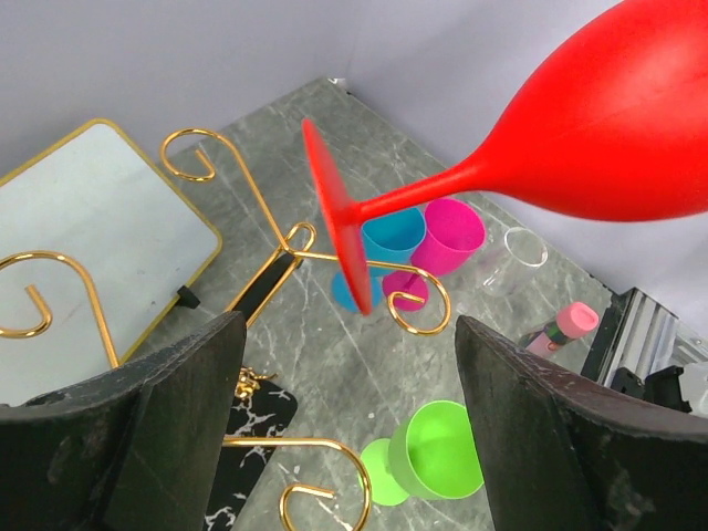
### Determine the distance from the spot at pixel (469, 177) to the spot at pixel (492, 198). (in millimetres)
Around 729 mm

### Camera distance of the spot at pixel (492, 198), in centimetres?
Around 83.6 cm

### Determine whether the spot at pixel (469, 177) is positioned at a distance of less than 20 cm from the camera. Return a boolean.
True

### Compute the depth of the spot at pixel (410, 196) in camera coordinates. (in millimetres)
Around 156 mm

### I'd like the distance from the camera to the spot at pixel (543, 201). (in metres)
Around 0.151 m

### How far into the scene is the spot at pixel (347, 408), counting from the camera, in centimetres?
Around 54.4 cm

